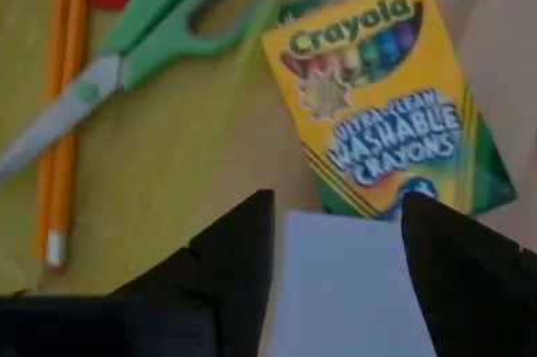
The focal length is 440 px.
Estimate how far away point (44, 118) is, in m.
0.20
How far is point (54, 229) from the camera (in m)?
0.20
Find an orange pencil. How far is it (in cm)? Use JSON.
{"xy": [76, 34], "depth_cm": 20.5}
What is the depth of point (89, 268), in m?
0.20
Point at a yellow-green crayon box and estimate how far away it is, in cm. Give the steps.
Pixel: (396, 138)
Edges: (305, 149), (464, 86)
Apparent span = √((464 - 305)² + (149 - 86)²) = 171 px
Actual span ≈ 6.8 cm
Distance = focal length · actual span / apparent span = 440 · 6.8 / 171 = 17.5 cm
